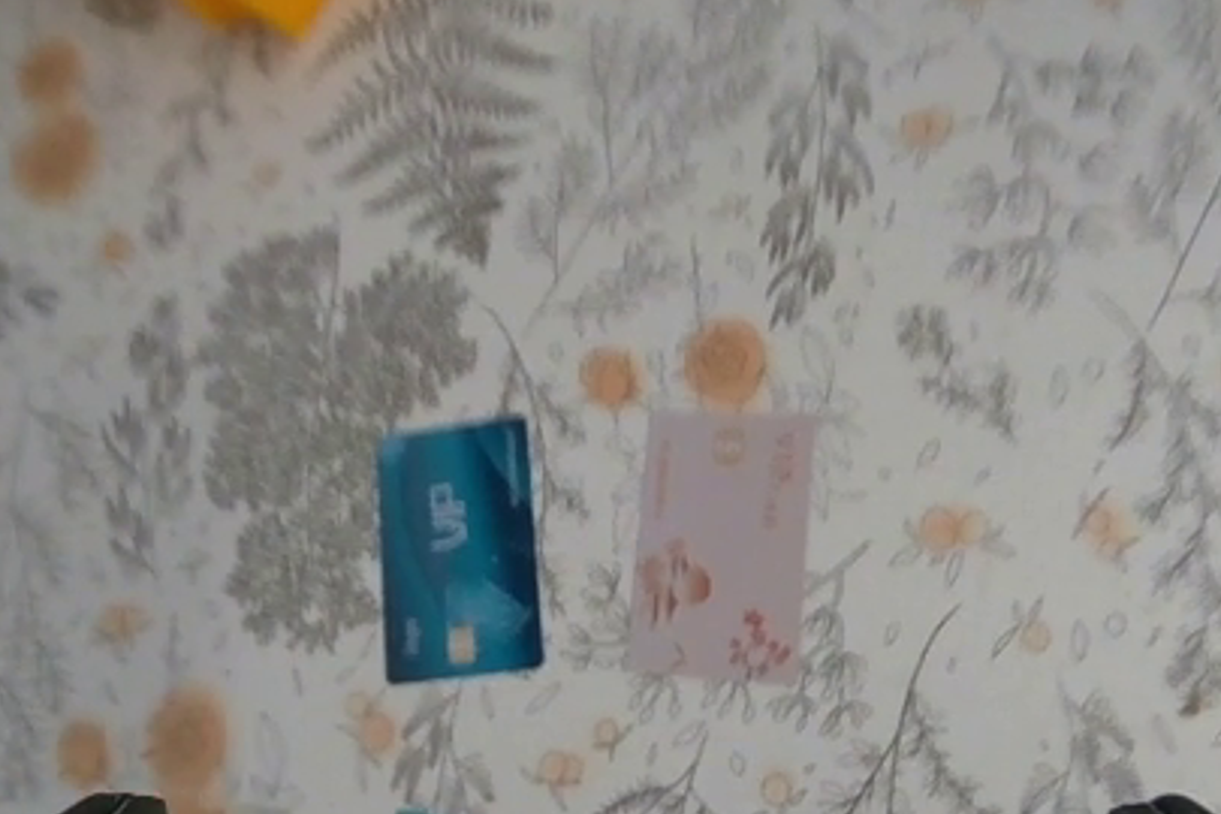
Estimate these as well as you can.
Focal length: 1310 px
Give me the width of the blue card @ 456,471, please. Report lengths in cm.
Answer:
About 5.2 cm.
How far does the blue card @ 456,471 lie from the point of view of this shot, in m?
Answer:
About 0.443 m.
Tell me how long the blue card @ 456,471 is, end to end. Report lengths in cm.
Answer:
It measures roughly 8.3 cm.
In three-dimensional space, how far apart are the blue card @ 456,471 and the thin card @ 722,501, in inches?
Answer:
Around 3.6 in, point to point.
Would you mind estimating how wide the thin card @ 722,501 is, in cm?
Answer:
I'd put it at 5.2 cm.
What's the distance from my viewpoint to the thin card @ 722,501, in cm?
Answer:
Depth: 42.1 cm.
